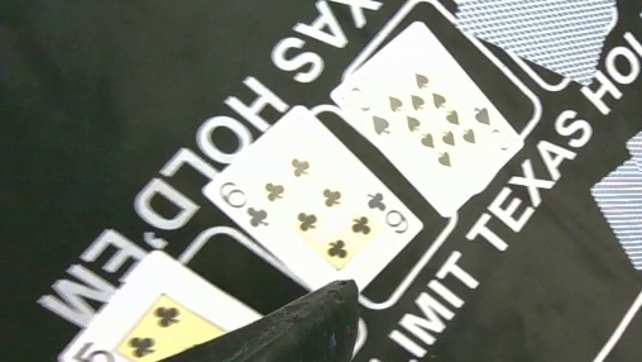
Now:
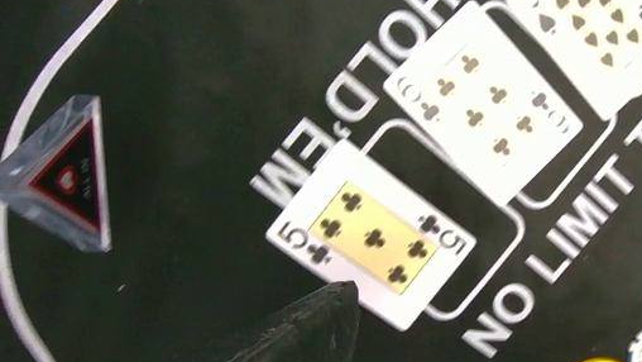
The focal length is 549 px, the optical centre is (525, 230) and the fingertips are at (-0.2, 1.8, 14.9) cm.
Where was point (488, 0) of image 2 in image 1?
[318, 104]
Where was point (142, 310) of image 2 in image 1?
out of view
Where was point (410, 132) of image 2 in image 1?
[236, 239]
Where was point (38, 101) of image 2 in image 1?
out of view
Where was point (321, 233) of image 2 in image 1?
[130, 353]
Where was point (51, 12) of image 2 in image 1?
out of view
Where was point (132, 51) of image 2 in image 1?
out of view
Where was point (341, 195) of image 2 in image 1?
[155, 310]
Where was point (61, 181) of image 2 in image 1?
out of view
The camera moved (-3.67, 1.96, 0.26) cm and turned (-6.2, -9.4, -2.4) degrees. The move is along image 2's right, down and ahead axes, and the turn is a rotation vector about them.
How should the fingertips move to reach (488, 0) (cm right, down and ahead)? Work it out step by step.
Same point in image 1: (318, 104)
Lens distortion: small
With the camera's turn undone = (318, 104) rotated by (6.2, 9.4, 2.4) degrees = (417, 40)
Parallax in x = 417 − 488 = -71 px
Pixels from centre = 417 − 525 = -108 px
Depth = (focal length × move right − pixels from centre × move ahead) / parallax = (549 × (-3.67) − (-108) × 0.26) / (-71) = (-2014.83 − (-28.08)) / (-71) = -1986.75 / (-71) = 28.0 cm
Right of the camera = (x − centre x) × depth / focal length = (488 − 525) × 28.0 / 549 = -1.9 cm
Down from the camera = (y − centre y) × depth / focal length = (0 − 230) × 28.0 / 549 = -11.7 cm
Offset = (right, down, depth) − fingertips = (-1.9, -11.7, 28.0) − (-0.2, 1.8, 14.9) = (-1.7, -13.5, 13.1) cm
Between the fingers? no
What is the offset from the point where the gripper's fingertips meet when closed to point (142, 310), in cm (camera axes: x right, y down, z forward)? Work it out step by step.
Same point in image 1: out of view, so can't triangulate
Depth ≈ 26.7 cm
Right of the camera ≈ -19.0 cm
Down from the camera ≈ 4.0 cm
Offset = (right, down, depth) − fingertips = (-19.0, 4.0, 26.7) − (-0.2, 1.8, 14.9) = (-18.8, 2.2, 11.8) cm
Between the fingers? no
